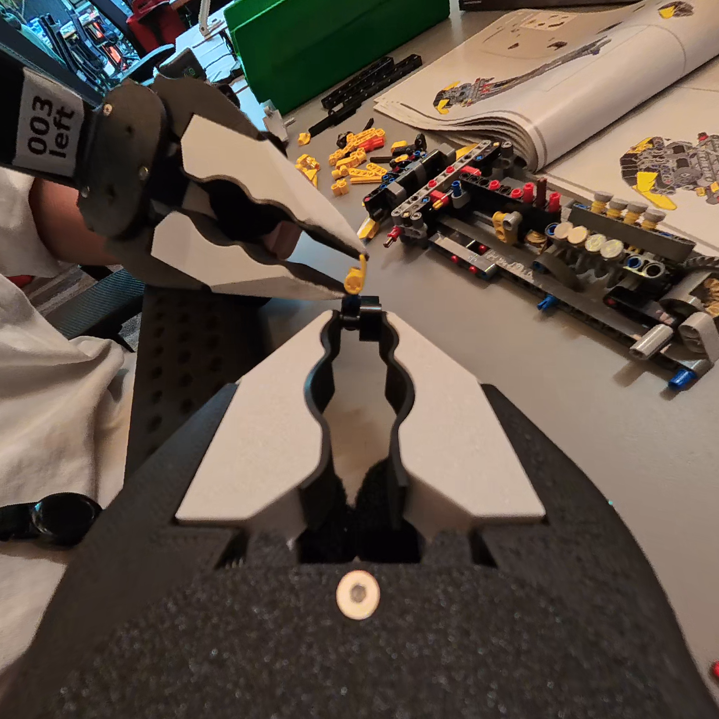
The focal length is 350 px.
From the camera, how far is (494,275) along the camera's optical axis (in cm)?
21.2

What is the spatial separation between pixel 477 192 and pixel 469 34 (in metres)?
0.351

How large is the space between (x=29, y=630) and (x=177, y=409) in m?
0.113

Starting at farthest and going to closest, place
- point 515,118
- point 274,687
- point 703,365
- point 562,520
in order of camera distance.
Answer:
point 515,118
point 703,365
point 562,520
point 274,687

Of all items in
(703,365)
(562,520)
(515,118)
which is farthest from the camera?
(515,118)

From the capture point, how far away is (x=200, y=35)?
3.805 feet

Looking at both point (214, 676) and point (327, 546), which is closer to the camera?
point (214, 676)

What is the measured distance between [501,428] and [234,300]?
23.0cm

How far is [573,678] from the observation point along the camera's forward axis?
43 mm

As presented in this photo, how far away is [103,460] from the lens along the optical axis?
0.787 feet

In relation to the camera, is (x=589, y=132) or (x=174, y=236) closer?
(x=174, y=236)

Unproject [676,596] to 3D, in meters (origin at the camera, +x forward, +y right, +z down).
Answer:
(0.117, 0.104, 0.078)

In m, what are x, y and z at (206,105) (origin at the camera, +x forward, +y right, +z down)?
(0.152, -0.066, -0.111)

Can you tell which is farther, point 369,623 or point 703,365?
point 703,365

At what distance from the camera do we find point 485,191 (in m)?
0.207

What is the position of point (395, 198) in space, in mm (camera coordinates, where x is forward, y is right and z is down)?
(251, 26, -116)

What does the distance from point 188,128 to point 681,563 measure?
0.840ft

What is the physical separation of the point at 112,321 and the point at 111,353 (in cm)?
11.1

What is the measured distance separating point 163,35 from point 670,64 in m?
3.330

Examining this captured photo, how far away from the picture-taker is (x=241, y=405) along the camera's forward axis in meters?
0.088

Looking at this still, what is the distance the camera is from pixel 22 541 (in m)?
0.180

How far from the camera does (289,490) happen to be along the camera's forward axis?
6.8 centimetres

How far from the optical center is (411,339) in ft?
0.370
